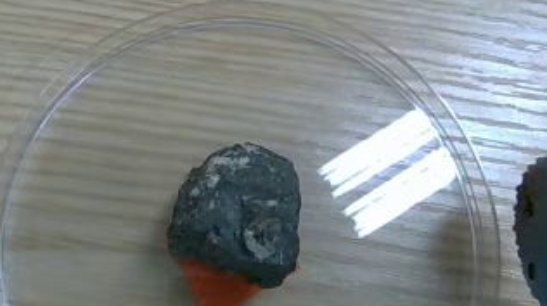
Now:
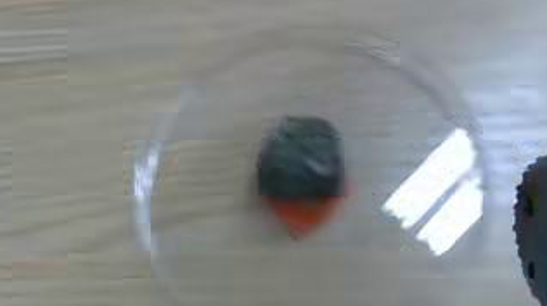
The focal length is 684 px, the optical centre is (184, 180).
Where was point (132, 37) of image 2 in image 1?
out of view
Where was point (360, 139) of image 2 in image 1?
[330, 189]
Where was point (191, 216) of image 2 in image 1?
[68, 243]
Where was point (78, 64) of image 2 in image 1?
out of view
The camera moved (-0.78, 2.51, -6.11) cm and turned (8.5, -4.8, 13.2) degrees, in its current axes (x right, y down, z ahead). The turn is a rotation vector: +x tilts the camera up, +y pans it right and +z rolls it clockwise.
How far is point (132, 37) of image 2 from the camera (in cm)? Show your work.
Match in image 1: out of view, so can't triangulate
Depth by eye ≈ 21.7 cm
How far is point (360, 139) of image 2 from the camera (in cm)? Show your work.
Match in image 1: (330, 189)
Lens distortion: small
With the camera's turn undone = (330, 189) rotated by (-8.5, 4.8, -13.2) degrees = (402, 250)
Disparity in y = 250 - 139 = 111 px
Pixels from centre = 250 - 180 = 70 px
Depth = (focal length · move down - pixels from centre · move ahead) / disparity = (684 · 2.51 - 70 · (-6.11)) / 111 = (1716.84 - (-427.7)) / 111 = 2144.54 / 111 = 19.3 cm
